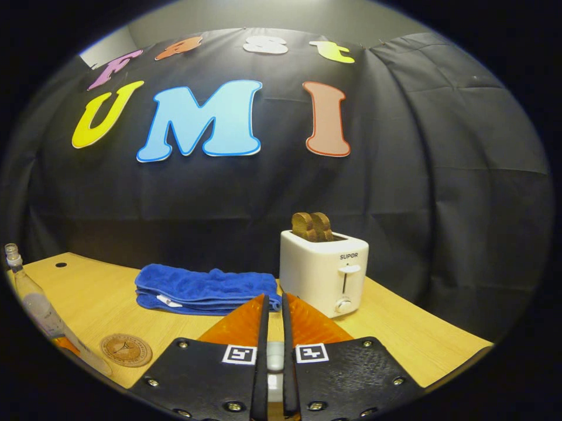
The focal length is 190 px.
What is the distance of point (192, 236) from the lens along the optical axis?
45.0 centimetres

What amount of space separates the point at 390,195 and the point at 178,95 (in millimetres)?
767

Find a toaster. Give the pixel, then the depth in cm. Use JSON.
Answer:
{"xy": [325, 272], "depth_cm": 27.1}

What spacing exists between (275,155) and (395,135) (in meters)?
0.443

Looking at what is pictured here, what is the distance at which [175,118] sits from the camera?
1.371ft

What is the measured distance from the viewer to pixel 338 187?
53.6cm

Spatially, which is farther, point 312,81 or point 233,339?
point 312,81

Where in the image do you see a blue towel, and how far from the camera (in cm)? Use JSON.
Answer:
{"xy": [202, 289], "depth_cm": 33.5}

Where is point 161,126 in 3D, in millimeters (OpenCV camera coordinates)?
(-341, -283, 409)

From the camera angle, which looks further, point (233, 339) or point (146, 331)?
point (146, 331)

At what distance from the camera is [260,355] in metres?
0.060

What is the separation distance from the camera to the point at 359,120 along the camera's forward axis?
1.815 feet

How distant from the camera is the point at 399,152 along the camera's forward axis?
51.7 cm

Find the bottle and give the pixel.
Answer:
[38,304]

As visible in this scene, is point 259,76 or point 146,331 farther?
point 259,76

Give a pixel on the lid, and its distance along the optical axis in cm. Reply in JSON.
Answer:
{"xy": [275, 355], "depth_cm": 6.3}

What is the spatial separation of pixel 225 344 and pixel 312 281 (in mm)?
234

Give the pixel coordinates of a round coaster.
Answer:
[126,349]

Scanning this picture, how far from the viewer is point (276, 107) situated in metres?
0.484

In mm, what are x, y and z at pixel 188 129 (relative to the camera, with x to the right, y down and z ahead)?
(-252, -258, 428)

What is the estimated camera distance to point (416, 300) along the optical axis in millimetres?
422

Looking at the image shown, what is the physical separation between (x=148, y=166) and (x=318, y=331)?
0.550 m
